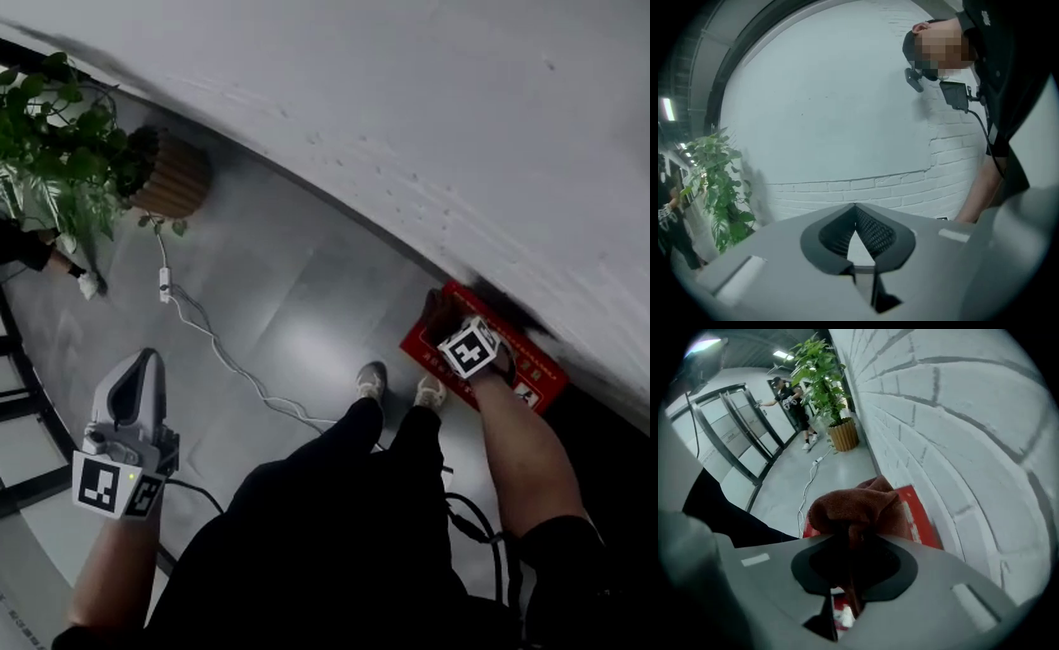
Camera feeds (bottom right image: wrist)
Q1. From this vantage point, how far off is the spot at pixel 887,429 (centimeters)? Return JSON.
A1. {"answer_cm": 31.3}

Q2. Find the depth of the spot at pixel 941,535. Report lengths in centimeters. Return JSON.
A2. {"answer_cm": 13.4}

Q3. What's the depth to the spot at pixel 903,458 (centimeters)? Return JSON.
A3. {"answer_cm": 25.8}

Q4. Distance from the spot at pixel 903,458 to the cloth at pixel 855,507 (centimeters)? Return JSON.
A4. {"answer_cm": 23.9}

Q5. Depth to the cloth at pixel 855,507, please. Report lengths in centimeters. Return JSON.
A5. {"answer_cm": 9.3}

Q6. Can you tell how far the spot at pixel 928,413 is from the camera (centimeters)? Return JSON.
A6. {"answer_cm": 10.2}

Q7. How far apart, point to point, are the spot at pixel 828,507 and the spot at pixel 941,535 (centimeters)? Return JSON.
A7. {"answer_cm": 20.3}

